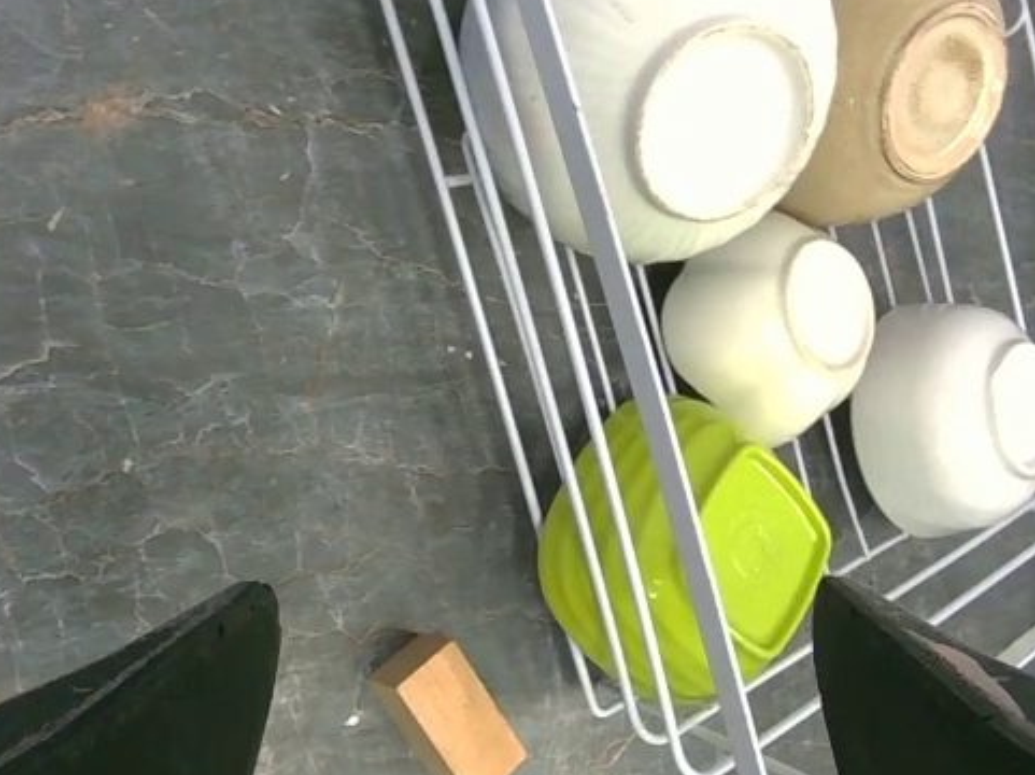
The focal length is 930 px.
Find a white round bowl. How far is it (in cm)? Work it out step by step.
Position in the image: (958, 395)
Edge pixels: (958, 306), (958, 530)
Size in the image = 530 - 306 = 224 px
Physical size ~ 9.8 cm
Depth = focal length * physical size / size in the image = 930 * 9.8 / 224 = 40.7 cm
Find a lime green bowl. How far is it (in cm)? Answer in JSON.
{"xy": [762, 519], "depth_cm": 31.2}
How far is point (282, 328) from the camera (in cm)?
29.8
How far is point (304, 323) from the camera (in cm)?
30.2
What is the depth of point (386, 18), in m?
0.325
